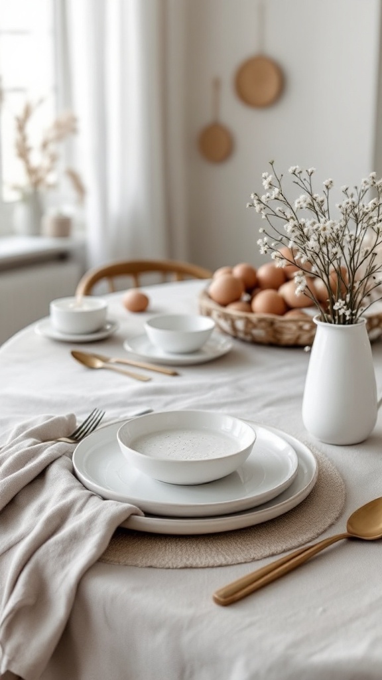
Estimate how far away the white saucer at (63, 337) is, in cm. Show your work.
Edge pixels: (34, 329), (114, 333)
Actual span ≈ 17.3 cm
Apparent span = √((114 - 34)² + (333 - 329)²) = 80 px
Focal length ≈ 740 px
Depth = focal length × actual span / apparent span = 740 × 17.3 / 80 = 160.0 cm
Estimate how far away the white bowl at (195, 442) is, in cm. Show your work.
Edge pixels: (117, 440), (255, 440)
Actual span ≈ 17.2 cm
Apparent span = 255 - 117 = 138 px
Depth = focal length × actual span / apparent span = 740 × 17.2 / 138 = 92.2 cm
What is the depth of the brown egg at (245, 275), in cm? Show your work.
Edge pixels: (238, 264), (255, 287)
Actual span ≈ 6.7 cm
Apparent span = √((255 - 238)² + (287 - 264)²) = 29 px
Depth = focal length × actual span / apparent span = 740 × 6.7 / 29 = 171.0 cm
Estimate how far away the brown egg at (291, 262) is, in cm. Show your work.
Edge pixels: (281, 248), (292, 278)
Actual span ≈ 7.2 cm
Apparent span = √((292 - 281)² + (278 - 248)²) = 32 px
Depth = focal length × actual span / apparent span = 740 × 7.2 / 32 = 166.5 cm
